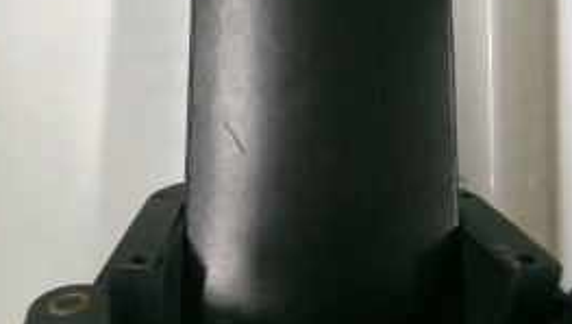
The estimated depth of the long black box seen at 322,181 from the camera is 3 inches.
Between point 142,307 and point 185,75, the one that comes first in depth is point 142,307.
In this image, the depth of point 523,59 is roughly 6 inches.
